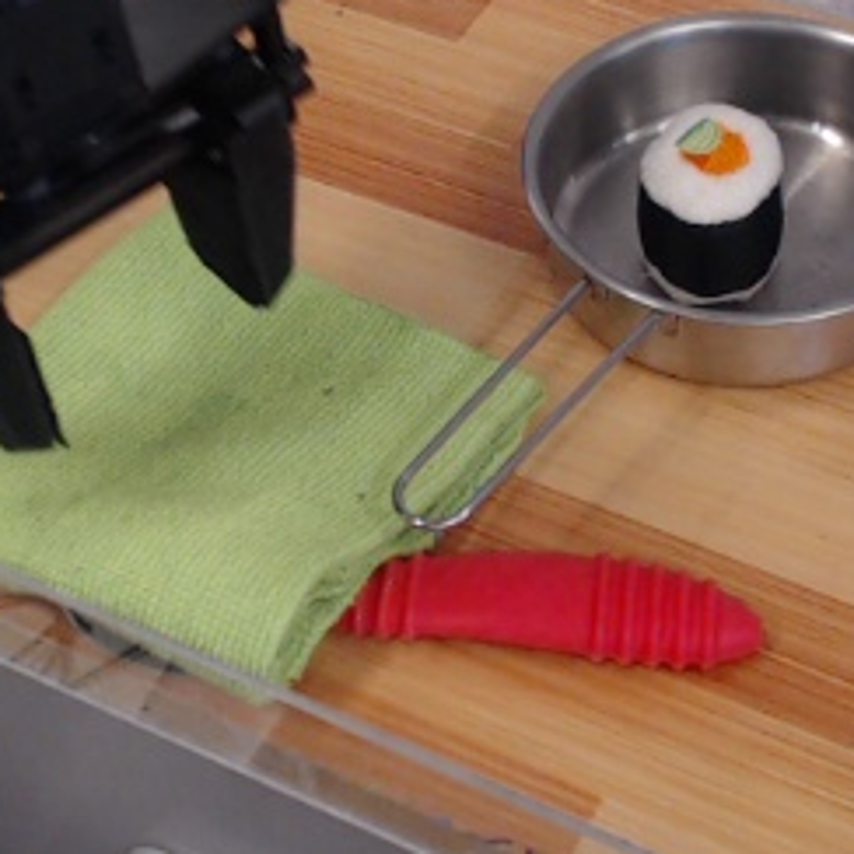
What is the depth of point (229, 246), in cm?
43.1
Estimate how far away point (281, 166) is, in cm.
41.1
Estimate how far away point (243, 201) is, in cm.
41.0
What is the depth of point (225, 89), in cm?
40.2
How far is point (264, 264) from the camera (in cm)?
42.5
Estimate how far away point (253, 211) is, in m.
0.413
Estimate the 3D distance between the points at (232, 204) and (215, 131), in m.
0.020
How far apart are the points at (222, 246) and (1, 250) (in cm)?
5.8
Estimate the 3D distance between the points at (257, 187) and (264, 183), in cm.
0.2
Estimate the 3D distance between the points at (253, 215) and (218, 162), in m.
0.013
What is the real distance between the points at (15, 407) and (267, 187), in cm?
6.3
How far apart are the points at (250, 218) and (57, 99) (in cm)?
5.6
